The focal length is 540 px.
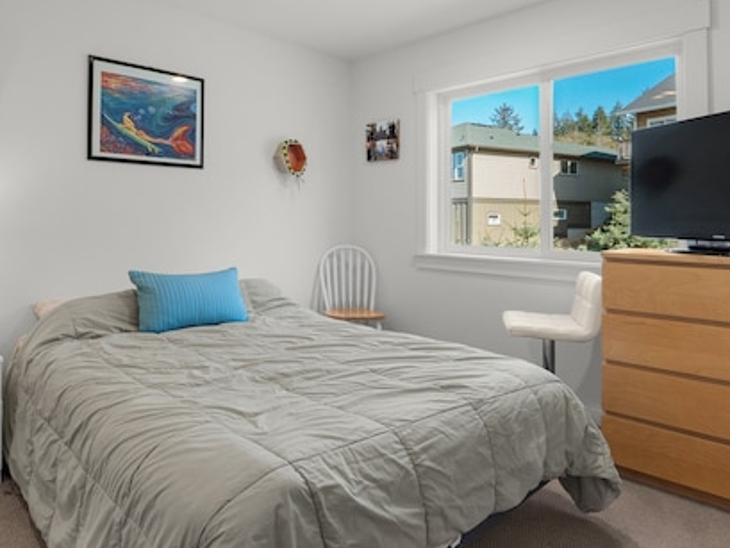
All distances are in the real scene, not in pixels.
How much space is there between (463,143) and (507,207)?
1.92 feet

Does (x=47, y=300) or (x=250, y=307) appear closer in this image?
(x=47, y=300)

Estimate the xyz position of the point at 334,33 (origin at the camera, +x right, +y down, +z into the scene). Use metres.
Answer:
(-0.22, -1.69, 3.75)

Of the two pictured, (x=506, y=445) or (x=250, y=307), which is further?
(x=250, y=307)

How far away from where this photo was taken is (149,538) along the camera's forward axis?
3.99ft

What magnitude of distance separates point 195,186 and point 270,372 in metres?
1.78

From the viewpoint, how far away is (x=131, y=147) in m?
3.02

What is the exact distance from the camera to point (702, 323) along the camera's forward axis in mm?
2530

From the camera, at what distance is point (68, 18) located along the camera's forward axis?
272 cm

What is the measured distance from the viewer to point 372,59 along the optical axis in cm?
429

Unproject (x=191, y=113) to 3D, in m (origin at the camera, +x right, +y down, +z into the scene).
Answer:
(-1.11, -1.03, 3.30)

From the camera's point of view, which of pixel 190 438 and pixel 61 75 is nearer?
pixel 190 438

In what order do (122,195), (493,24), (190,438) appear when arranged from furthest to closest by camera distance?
1. (493,24)
2. (122,195)
3. (190,438)

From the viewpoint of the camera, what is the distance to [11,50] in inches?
99.1

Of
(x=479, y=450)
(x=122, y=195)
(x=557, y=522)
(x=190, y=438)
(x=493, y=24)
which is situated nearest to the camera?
(x=190, y=438)

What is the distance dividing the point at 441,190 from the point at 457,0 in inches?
52.7

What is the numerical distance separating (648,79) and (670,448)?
1979 millimetres

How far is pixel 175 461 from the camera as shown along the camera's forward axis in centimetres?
131

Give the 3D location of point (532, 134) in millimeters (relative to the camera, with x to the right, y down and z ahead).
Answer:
(1074, -921, 3731)

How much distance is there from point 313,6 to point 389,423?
270 cm

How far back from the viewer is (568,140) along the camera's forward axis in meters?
3.59

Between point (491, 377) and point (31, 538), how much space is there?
1.77m

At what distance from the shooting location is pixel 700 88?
2.93 meters
